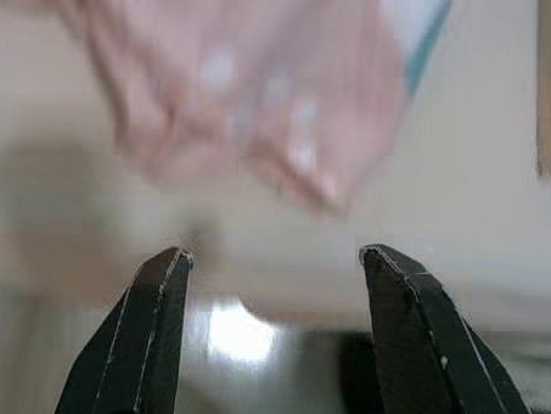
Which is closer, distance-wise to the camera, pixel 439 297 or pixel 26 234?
pixel 439 297

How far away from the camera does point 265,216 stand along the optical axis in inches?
9.33

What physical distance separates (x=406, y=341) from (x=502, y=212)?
0.212 metres

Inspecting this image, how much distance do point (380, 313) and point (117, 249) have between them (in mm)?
166

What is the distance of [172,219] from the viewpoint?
8.98 inches

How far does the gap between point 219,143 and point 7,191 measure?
9.6 centimetres

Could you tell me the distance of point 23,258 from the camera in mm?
237

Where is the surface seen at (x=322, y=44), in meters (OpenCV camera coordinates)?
(0.018, -0.062, 0.192)

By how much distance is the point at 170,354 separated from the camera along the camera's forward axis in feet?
0.282

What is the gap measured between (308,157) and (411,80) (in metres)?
0.063

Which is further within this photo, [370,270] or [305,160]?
[305,160]

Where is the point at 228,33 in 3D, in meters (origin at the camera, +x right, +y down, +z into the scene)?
(-0.017, -0.064, 0.181)

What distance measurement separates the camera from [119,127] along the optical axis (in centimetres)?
21.7

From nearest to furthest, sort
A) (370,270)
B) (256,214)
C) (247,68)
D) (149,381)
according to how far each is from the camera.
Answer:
(149,381) → (370,270) → (247,68) → (256,214)

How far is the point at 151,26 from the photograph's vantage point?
195 mm

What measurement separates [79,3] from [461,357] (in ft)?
0.678

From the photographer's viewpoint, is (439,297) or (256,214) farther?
(256,214)

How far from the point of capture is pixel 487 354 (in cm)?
7.6

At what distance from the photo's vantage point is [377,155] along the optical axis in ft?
0.742

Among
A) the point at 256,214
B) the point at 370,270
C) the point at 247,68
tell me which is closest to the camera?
the point at 370,270

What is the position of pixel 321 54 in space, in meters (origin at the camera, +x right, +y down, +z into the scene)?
(0.018, -0.059, 0.194)

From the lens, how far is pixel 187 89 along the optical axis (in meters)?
0.198

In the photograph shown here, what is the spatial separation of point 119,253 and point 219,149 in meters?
0.074
